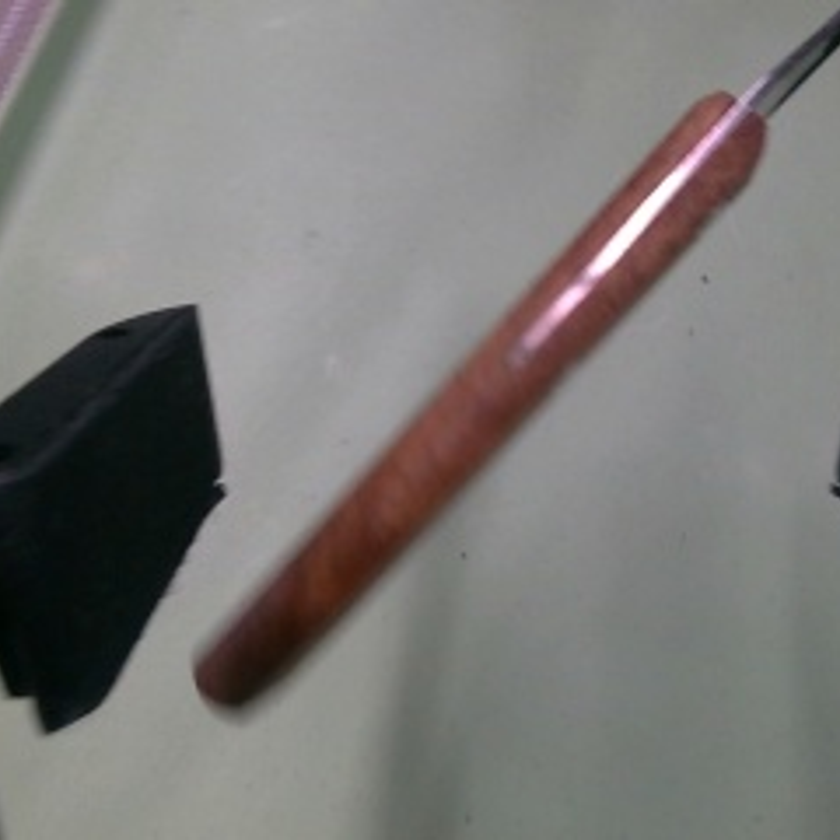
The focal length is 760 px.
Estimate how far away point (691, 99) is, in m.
0.23
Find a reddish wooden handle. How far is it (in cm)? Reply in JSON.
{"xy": [694, 173], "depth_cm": 10.1}
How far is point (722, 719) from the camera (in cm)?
16.7
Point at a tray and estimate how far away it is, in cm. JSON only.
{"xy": [652, 656], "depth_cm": 17.1}
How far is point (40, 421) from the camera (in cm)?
7.3
